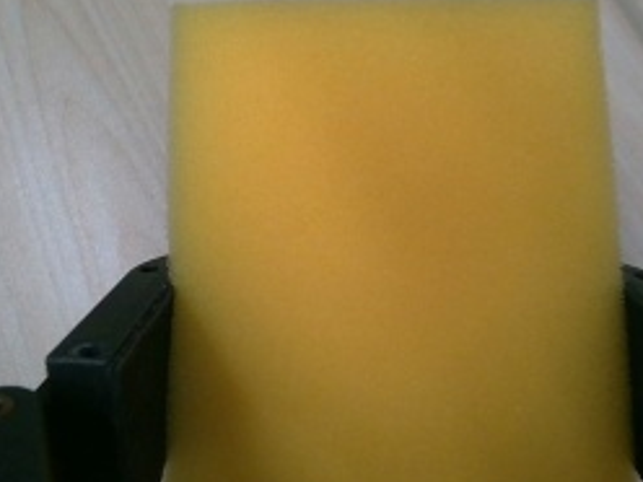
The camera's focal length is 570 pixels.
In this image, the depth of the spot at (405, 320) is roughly 80 millimeters.
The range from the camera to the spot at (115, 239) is 156 millimeters.
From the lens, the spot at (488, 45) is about 83 millimeters away.
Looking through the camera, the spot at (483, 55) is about 83 millimeters away.
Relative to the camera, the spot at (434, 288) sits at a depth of 80 millimeters.
